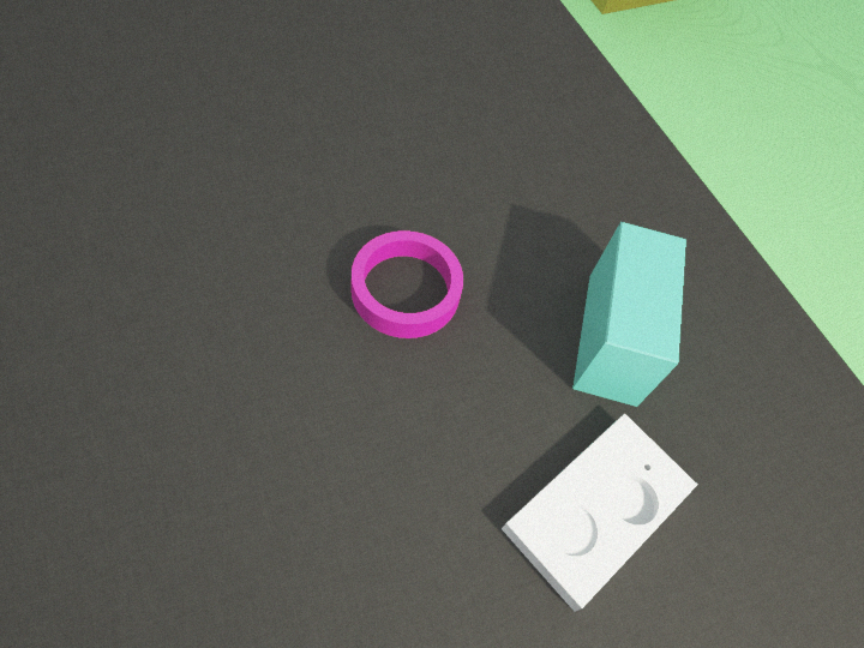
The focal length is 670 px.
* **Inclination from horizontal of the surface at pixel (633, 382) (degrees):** 90°
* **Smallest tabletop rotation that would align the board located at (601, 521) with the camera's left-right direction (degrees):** 41°
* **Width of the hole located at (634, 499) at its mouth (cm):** 3.8 centimeters
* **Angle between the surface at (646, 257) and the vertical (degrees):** 90°
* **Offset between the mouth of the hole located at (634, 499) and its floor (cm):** 0.9 centimeters
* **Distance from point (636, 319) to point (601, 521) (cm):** 15.3 centimeters
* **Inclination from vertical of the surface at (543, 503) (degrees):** 90°
